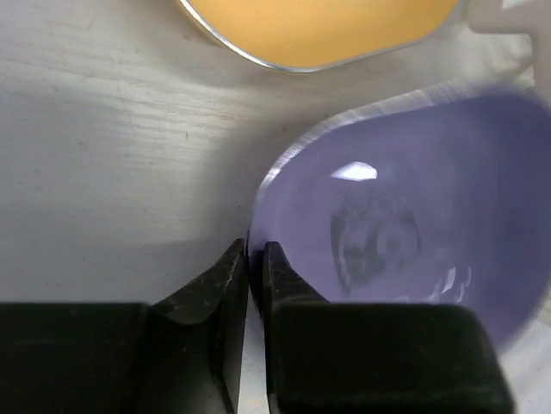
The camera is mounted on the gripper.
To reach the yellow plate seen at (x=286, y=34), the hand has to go right.
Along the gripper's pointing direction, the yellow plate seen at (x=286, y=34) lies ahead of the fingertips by 2.4 in.
